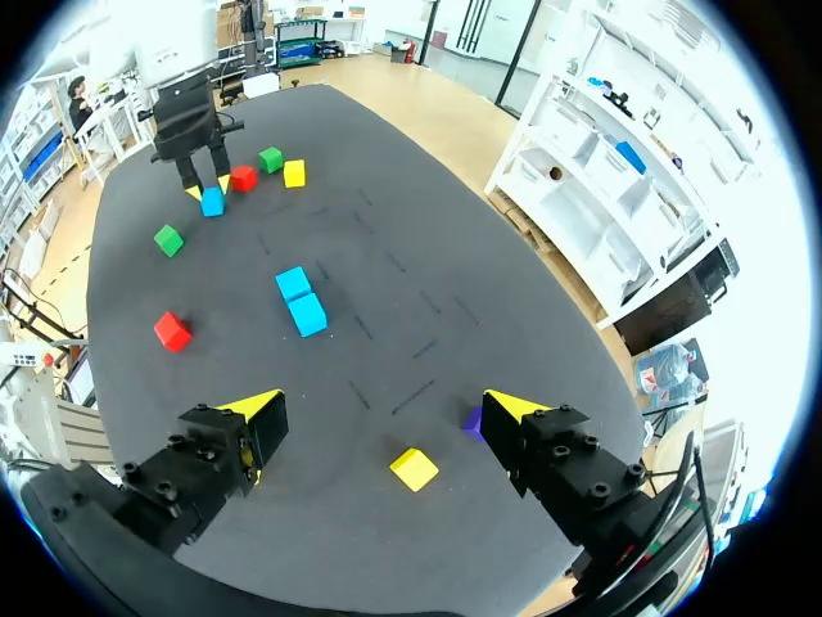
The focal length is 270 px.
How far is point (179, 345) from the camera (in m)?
0.23
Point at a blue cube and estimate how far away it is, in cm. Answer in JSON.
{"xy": [292, 283], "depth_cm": 27.1}
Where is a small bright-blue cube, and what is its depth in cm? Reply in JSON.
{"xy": [306, 309], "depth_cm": 25.9}
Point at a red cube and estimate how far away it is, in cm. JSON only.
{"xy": [172, 333], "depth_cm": 21.7}
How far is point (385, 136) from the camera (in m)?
0.47
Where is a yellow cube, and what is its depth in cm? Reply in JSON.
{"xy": [412, 468], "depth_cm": 20.5}
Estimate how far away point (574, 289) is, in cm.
132.9
